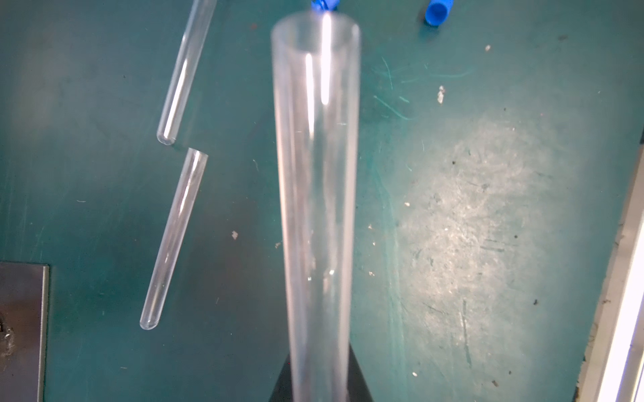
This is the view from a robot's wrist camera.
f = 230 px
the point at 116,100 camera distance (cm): 20.8
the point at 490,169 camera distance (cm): 15.8
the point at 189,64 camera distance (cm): 19.7
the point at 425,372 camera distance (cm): 16.2
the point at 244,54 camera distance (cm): 18.9
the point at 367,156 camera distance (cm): 17.1
